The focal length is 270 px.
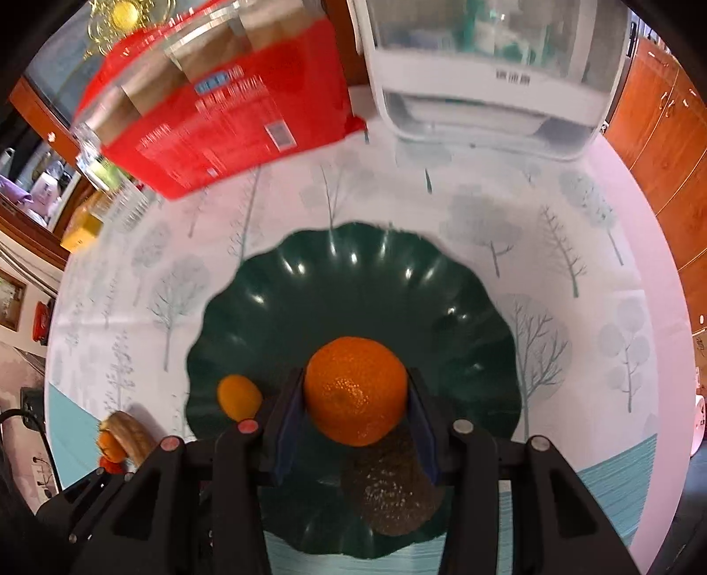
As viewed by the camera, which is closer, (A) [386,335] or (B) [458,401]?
(B) [458,401]

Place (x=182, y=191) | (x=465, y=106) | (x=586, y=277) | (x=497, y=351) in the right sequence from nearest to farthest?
(x=497, y=351) < (x=586, y=277) < (x=465, y=106) < (x=182, y=191)

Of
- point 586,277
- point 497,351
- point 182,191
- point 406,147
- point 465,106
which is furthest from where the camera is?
point 182,191

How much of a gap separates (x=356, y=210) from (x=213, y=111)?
17.8 cm

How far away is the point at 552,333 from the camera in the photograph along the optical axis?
0.551 feet

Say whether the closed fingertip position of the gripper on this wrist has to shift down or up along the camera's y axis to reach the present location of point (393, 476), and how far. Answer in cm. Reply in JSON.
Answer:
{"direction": "down", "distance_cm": 4.8}

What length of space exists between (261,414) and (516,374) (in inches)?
5.86

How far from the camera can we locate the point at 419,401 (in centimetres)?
9.1

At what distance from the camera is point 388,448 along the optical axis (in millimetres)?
121

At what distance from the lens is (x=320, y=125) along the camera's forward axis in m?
0.242

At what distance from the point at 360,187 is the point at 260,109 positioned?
0.429 feet

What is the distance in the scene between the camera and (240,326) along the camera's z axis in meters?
0.200

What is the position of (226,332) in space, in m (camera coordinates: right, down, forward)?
(-0.102, 0.022, 0.198)

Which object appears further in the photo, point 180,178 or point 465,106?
point 180,178

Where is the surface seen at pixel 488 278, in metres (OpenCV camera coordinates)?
(0.104, -0.020, 0.191)

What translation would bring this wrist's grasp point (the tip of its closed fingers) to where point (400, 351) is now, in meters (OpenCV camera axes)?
(0.030, -0.005, 0.049)

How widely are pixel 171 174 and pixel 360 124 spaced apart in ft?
0.795

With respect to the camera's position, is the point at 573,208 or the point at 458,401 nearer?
the point at 458,401

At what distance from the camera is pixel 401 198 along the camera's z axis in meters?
0.230

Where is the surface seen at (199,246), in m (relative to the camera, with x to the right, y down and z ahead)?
(-0.172, -0.064, 0.260)

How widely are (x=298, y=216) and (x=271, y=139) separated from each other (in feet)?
0.334

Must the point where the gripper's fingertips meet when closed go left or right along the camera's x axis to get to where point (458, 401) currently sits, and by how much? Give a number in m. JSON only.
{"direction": "right", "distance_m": 0.065}

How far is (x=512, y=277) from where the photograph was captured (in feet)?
0.617

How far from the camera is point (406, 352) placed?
17.7 centimetres

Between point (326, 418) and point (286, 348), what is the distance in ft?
0.351

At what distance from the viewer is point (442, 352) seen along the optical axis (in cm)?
17.0

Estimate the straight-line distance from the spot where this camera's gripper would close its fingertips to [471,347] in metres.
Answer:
0.082
